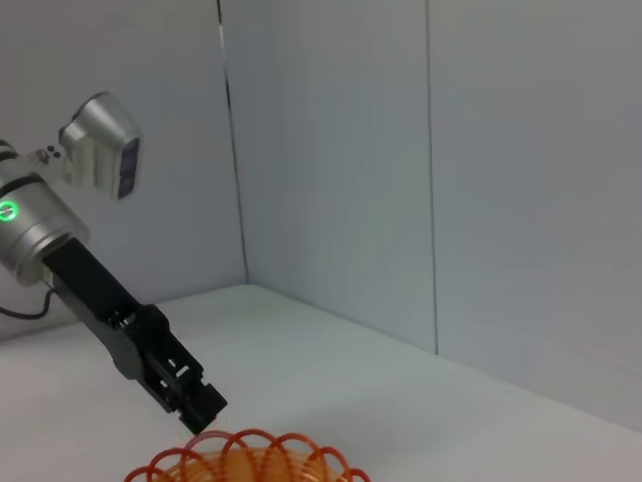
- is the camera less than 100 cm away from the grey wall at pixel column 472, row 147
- yep
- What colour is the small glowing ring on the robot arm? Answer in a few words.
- Bright green
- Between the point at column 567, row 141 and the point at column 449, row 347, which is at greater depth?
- the point at column 449, row 347
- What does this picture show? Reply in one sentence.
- A silver and black robot arm reaches down toward an orange basket with a looped rim on a white surface, with plain pale grey walls behind.
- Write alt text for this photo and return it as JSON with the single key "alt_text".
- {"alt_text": "A robot arm with a black gripper above an orange basket with a looped rim, in front of plain pale walls."}
